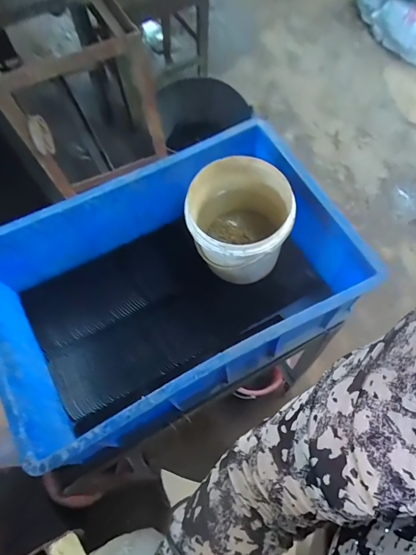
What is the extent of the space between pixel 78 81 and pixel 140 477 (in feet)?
5.070

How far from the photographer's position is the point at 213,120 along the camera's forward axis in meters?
1.550

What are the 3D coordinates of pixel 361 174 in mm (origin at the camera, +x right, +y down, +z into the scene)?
(710, -456, 1650)

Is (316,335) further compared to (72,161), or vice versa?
(72,161)

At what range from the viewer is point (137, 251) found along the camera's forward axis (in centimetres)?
68.3

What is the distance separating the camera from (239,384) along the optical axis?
58.4 cm

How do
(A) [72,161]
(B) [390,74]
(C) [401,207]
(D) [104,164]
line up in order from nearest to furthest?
(D) [104,164] → (C) [401,207] → (A) [72,161] → (B) [390,74]

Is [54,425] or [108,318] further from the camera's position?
[108,318]

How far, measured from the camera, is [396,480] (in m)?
0.148

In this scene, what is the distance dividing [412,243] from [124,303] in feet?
4.435

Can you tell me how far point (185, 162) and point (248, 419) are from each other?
0.785 m

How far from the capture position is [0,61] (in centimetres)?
160.9

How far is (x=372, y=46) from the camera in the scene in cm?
230.4

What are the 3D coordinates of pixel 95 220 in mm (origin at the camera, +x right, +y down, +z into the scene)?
(-180, -87, 628)

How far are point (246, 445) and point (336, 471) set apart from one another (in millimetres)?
74

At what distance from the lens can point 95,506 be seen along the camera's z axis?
0.918 m

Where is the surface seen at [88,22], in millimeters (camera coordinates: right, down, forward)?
(-450, -969, 1595)

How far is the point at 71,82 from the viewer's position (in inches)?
65.17

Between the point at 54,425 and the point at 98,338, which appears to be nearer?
the point at 54,425

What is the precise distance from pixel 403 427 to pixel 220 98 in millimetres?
1512

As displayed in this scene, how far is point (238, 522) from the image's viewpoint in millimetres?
213

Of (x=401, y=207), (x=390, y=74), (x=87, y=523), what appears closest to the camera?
(x=87, y=523)

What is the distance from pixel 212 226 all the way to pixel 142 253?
0.140 metres
